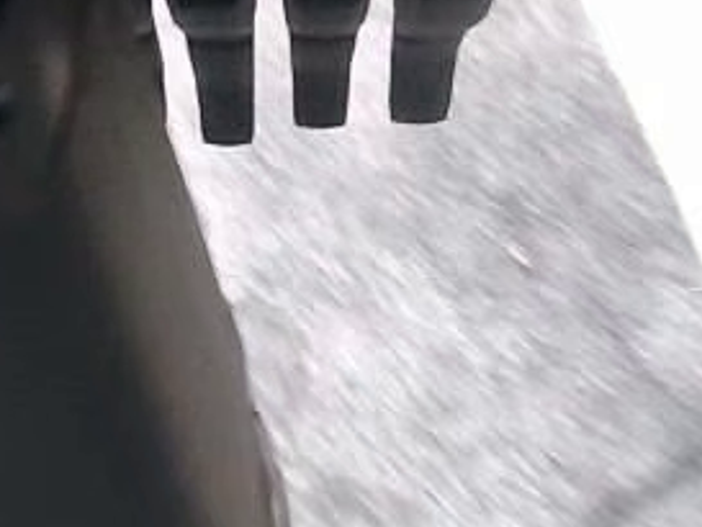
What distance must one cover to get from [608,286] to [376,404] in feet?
0.59

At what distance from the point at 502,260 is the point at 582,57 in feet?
0.63

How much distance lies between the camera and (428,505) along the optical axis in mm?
480

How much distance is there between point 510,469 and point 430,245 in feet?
0.48

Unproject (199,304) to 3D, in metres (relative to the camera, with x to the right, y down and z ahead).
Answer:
(-0.016, 0.004, 0.079)

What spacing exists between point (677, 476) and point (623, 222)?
0.548ft

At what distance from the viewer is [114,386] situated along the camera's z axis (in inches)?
2.75

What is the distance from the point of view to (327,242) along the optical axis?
52.8 cm

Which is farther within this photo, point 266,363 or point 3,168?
point 266,363

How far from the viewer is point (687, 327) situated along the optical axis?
0.55 metres

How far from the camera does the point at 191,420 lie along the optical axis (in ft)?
0.26

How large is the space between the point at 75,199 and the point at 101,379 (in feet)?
0.06

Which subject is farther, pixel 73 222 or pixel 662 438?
pixel 662 438

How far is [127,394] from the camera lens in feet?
0.23

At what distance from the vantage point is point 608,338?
1.766ft

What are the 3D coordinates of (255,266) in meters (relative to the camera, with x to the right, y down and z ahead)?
(-0.065, 0.001, 0.513)

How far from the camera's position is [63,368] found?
6.5cm

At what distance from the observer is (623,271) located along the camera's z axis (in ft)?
1.83

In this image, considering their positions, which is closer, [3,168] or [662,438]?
[3,168]

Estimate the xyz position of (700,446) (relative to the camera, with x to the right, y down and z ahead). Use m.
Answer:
(0.208, 0.108, 0.521)

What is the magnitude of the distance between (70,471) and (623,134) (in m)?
0.59
